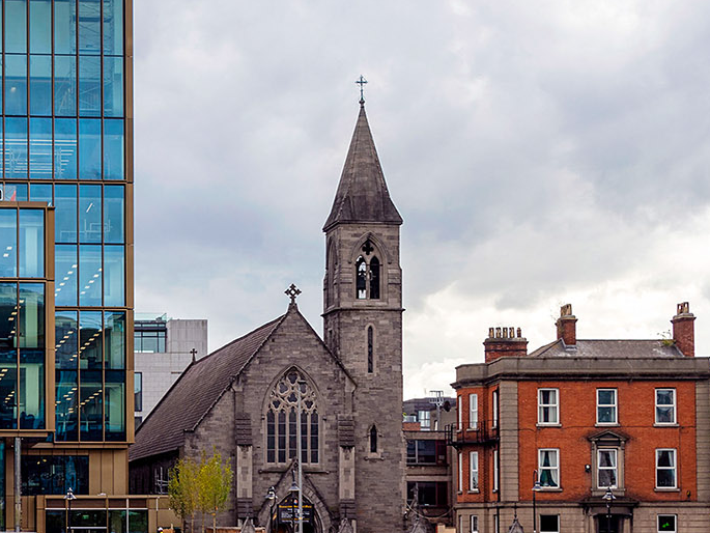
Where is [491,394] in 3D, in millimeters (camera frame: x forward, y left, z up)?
(79595, -7563, -7132)

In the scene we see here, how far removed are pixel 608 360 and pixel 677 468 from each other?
6902mm

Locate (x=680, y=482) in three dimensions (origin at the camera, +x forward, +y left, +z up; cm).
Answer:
(7798, -1752, -1171)

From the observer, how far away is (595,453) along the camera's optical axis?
255ft

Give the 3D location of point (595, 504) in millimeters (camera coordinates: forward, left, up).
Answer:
(76950, -12850, -12777)

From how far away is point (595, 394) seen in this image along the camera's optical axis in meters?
78.5

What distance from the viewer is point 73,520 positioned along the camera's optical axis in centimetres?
7774

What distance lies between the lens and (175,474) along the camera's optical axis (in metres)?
77.3

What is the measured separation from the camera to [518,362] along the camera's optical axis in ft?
256

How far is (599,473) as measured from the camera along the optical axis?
255 feet

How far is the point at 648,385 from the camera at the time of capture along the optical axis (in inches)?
3099

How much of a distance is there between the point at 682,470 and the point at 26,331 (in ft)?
118

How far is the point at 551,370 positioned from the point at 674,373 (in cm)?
658

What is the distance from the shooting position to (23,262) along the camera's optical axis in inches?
2942

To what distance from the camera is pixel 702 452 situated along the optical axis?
257 ft
